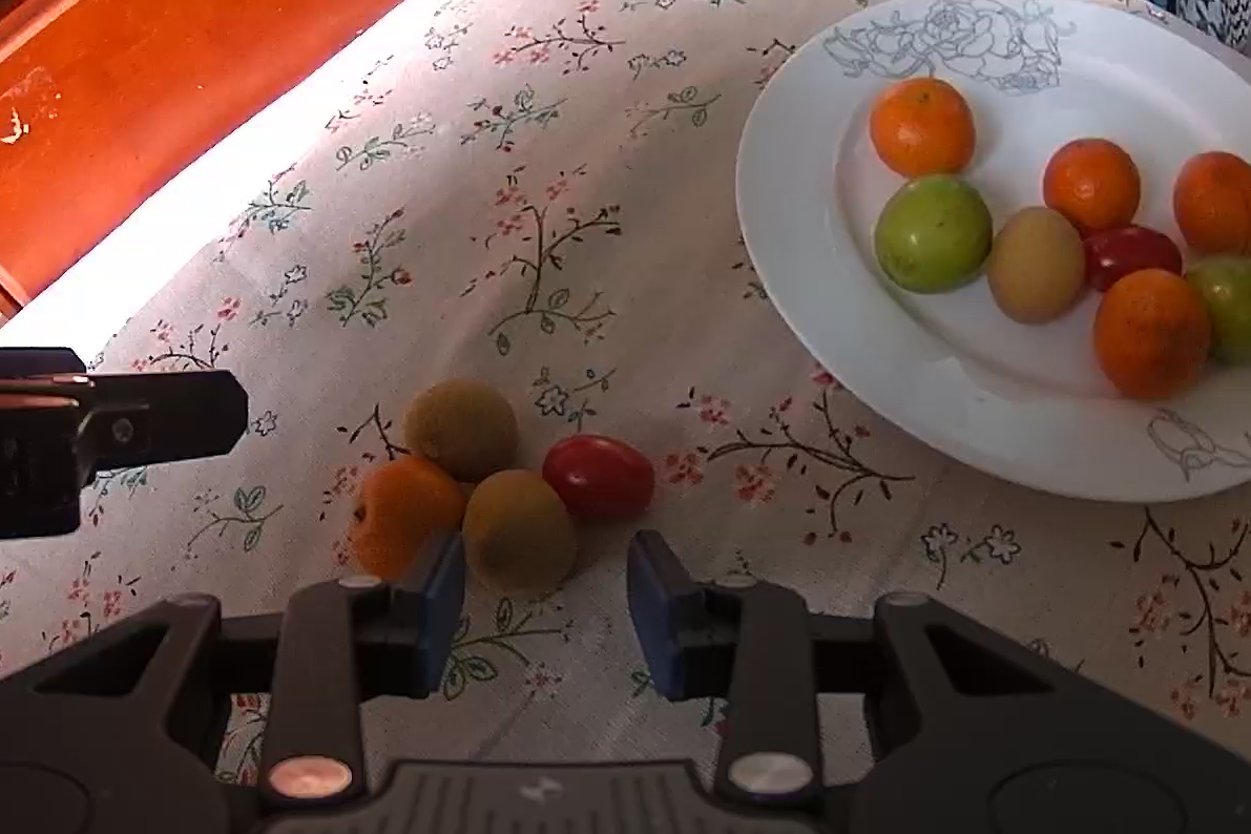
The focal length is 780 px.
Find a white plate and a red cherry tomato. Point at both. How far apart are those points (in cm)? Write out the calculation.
White plate: pixel (1013, 399), depth ≈ 16.2 cm
Red cherry tomato: pixel (599, 475), depth ≈ 18.2 cm
Offset in the image plane ≈ 10.0 cm
Depth offset = 18.2 - 16.2 = 2.0 cm
Distance = √(offset in the image plane² + depth offset²) = √(10.0² + 2.0²) = 10.2 cm
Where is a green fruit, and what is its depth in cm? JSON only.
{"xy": [937, 224], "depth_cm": 17.5}
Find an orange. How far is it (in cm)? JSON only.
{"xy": [1153, 333], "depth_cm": 13.8}
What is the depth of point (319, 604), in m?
0.089
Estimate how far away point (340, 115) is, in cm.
34.5
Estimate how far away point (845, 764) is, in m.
0.128
